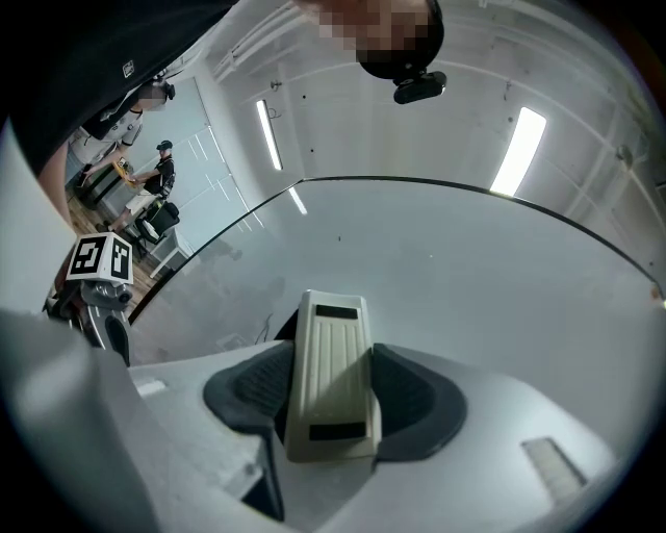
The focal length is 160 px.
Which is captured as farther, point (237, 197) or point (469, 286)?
point (237, 197)

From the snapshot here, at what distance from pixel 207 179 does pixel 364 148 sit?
131.79 inches

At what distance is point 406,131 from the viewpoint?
1.420 metres

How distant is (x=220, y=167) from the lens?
2.768m

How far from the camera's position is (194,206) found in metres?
2.676

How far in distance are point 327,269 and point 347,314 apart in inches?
4.32

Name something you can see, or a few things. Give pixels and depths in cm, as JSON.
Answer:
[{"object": "eraser", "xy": [331, 374], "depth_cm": 8.4}]

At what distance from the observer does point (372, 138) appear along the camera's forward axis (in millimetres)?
1752

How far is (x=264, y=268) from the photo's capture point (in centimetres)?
24.6

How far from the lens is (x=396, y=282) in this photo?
0.554ft

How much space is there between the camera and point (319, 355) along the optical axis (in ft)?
0.296

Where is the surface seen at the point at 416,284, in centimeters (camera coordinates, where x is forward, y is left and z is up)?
(16.1, -9.2, -2.0)

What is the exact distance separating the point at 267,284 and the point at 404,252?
0.194 m

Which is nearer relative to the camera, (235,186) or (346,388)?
(346,388)

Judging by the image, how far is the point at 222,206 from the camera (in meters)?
3.242

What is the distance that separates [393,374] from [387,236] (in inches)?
7.57

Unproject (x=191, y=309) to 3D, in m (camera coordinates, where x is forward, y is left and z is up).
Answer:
(0.224, 0.258, -0.079)

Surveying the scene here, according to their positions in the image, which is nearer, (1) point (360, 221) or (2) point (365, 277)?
(2) point (365, 277)
